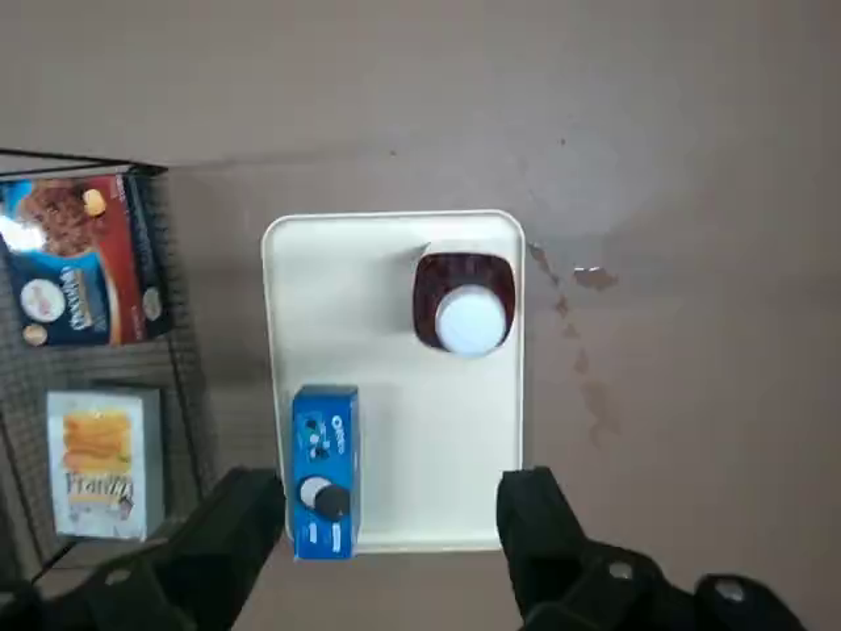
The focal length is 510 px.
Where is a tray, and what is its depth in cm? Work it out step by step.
Position in the image: (394, 288)
Edges: (392, 214), (399, 550)
Apparent size = √((399 - 392)² + (550 - 214)²) = 336 px
True size ≈ 38.6 cm
Distance = focal length × true size / apparent size = 510 × 38.6 / 336 = 58.6 cm
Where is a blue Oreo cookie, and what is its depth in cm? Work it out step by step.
Position in the image: (322, 469)
Edges: (322, 385), (322, 559)
Apparent size = 559 - 385 = 174 px
True size ≈ 18.1 cm
Distance = focal length × true size / apparent size = 510 × 18.1 / 174 = 53.1 cm
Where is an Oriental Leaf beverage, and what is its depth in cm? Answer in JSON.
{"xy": [461, 303], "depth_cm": 28.7}
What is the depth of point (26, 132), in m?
0.505
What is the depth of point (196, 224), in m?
0.523
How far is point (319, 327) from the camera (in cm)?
54.5
